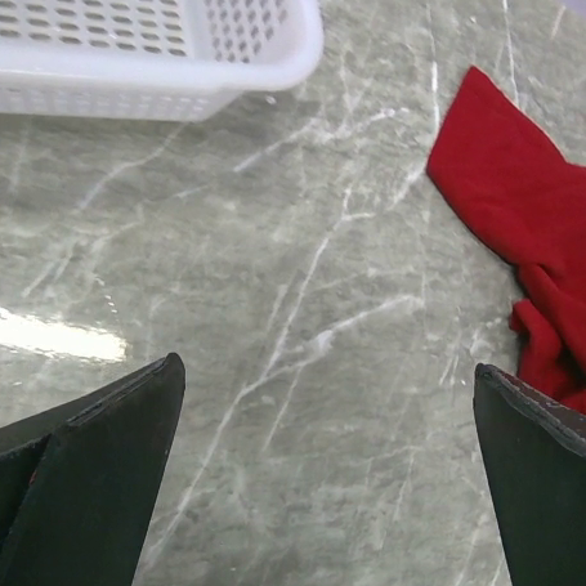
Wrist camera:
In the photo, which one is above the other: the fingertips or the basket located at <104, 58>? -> the basket located at <104, 58>
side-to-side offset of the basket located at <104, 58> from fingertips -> left: 98 millimeters
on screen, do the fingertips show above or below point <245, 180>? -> below
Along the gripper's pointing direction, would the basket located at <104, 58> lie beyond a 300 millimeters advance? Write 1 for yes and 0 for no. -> 0
